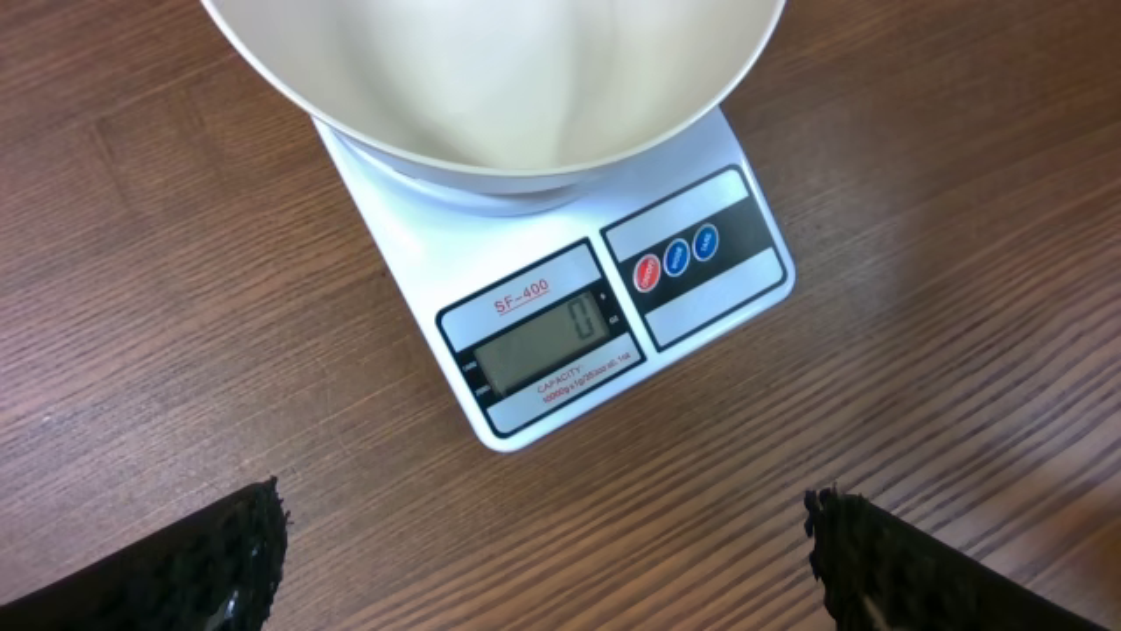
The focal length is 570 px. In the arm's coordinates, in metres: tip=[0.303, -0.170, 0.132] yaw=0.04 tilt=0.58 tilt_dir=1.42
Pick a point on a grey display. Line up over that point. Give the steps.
Grey display: pixel (566, 330)
Spot straight below the gripper: (517, 440)
Gap right in the picture ~ 0.019 m
Gap up in the picture ~ 0.042 m
Picture right, in the arm's axes = (cos(yaw), sin(yaw)) = (cos(0.04), sin(0.04)) = (0.999, 0.040)
Picture up, in the arm's axes = (-sin(yaw), cos(yaw)) = (-0.040, 0.999)
Move = gap right * picture right + gap up * picture up = 0.019 * (0.999, 0.040) + 0.042 * (-0.040, 0.999) = (0.017, 0.043) m
Goal = tip + move = (0.303, -0.170) + (0.017, 0.043) = (0.320, -0.127) m
Length of the move = sqrt(0.017**2 + 0.043**2) = 0.046 m
Lined up to begin with (within 0.02 m)? 0.046 >= 0.02, so no
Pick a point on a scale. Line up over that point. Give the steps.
Scale: pixel (570, 295)
Spot straight below the gripper: (517, 440)
Gap right in the picture ~ 0.019 m
Gap up in the picture ~ 0.056 m
Picture right, in the arm's axes = (cos(yaw), sin(yaw)) = (cos(0.04), sin(0.04)) = (0.999, 0.040)
Picture up, in the arm's axes = (-sin(yaw), cos(yaw)) = (-0.040, 0.999)
Move = gap right * picture right + gap up * picture up = 0.019 * (0.999, 0.040) + 0.056 * (-0.040, 0.999) = (0.017, 0.057) m
Goal = tip + move = (0.303, -0.170) + (0.017, 0.057) = (0.320, -0.113) m
Length of the move = sqrt(0.017**2 + 0.057**2) = 0.059 m
Lined up to begin with (within 0.02 m)? 0.059 >= 0.02, so no
